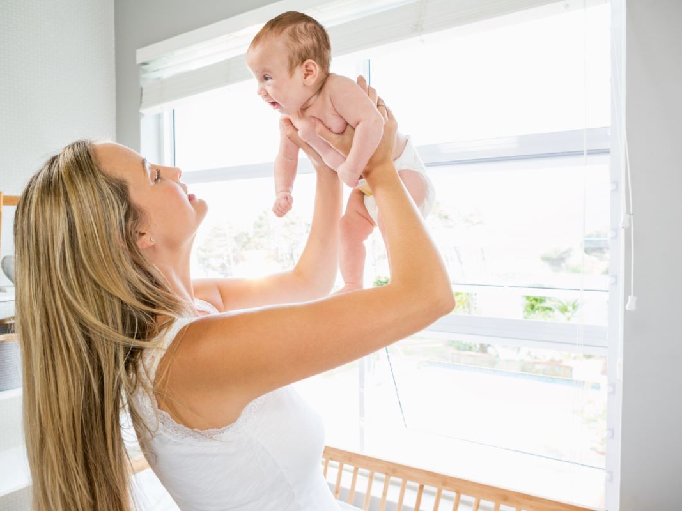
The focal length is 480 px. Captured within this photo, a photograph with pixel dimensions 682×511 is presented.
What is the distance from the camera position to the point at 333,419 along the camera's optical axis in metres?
2.34

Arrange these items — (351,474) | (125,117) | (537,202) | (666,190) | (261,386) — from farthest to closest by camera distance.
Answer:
1. (125,117)
2. (351,474)
3. (537,202)
4. (666,190)
5. (261,386)

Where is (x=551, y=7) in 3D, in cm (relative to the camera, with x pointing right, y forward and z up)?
(66, 153, 78)

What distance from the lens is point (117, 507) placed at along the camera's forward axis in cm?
85

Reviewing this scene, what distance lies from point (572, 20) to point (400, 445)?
1788 mm

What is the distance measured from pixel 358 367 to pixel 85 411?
151 cm

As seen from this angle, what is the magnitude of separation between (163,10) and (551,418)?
9.09 ft

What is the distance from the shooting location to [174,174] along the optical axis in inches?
36.7

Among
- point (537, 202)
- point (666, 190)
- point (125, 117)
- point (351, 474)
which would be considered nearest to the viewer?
point (666, 190)

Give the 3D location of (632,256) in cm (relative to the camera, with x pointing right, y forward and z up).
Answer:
(82, 138, 0)

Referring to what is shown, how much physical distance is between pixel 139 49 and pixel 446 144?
1934 mm

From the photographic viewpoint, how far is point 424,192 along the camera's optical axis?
46.5 inches

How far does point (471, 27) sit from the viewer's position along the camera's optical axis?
5.49ft

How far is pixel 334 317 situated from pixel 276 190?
58 cm

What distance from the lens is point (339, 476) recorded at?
1.88 metres

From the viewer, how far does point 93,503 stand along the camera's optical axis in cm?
82

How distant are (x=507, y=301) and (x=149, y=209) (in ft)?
4.52

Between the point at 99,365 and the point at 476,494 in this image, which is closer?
the point at 99,365

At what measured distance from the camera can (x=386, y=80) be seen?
2.14 metres

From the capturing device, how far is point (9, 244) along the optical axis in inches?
98.7

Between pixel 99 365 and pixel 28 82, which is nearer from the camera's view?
pixel 99 365

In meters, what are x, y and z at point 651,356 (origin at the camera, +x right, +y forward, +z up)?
(0.86, 1.36, -0.28)

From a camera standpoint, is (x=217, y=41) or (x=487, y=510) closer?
(x=487, y=510)
